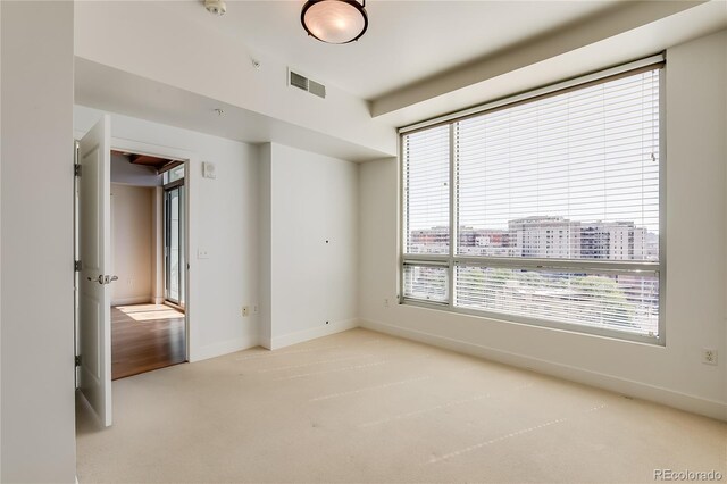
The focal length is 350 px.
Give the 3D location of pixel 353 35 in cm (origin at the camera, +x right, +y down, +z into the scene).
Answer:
(-7, -144, 242)

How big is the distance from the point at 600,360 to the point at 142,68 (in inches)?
166

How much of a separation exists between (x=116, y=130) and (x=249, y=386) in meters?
2.53

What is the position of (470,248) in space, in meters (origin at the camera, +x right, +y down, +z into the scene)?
(1.23, 0.07, 3.99)

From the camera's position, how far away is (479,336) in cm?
375

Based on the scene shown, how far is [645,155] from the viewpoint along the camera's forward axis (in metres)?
2.83

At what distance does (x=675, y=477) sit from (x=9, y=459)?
3.23 meters

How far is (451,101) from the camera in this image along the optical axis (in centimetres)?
369

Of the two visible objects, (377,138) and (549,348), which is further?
(377,138)

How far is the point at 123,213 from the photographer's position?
673 cm

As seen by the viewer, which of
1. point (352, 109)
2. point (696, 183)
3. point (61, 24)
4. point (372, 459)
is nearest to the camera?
point (61, 24)

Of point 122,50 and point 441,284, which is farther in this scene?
point 441,284

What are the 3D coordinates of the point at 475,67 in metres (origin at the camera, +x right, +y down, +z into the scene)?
(1.05, -1.64, 3.27)

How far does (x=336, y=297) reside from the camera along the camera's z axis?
15.6ft

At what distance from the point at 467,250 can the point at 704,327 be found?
204 centimetres

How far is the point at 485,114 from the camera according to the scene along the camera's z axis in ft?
12.5

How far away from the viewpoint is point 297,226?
425 centimetres

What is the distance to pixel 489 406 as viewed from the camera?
2639mm

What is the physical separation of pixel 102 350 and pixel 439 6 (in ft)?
10.9

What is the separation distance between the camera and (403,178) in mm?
4609

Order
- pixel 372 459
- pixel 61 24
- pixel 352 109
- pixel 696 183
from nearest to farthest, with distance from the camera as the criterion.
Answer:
1. pixel 61 24
2. pixel 372 459
3. pixel 696 183
4. pixel 352 109

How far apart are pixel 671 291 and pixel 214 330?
4161 mm
